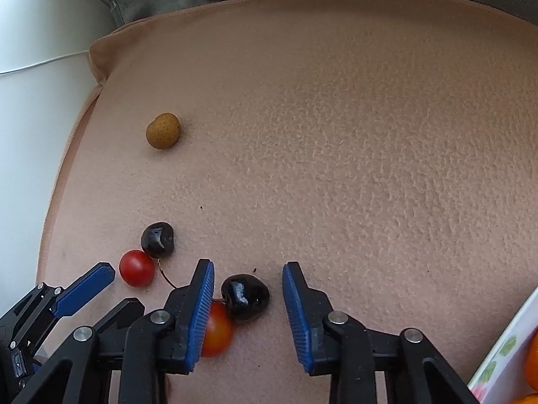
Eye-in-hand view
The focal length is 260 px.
### Would a person carrying the red cherry at <137, 266> over to the peach cloth at <390, 141> have to move it toward the right or the left side of the photo?
Right.

### The brown fruit at <162, 133> is the destination. Which way should the dark cherry at <246, 297> be pushed: left or right?
Left.

### Does the dark cherry at <246, 297> have a width larger than 44 mm?
No.

### If the brown fruit at <162, 133> were pushed to the peach cloth at <390, 141>, would it move closer to the viewer or farther from the viewer?
Closer.

### With respect to the red cherry at <137, 266>, does the peach cloth at <390, 141> appear down or up in the frame?
Up.

### In the image, does the brown fruit at <162, 133> appear up or down from the dark cherry at <246, 297>?
Up.

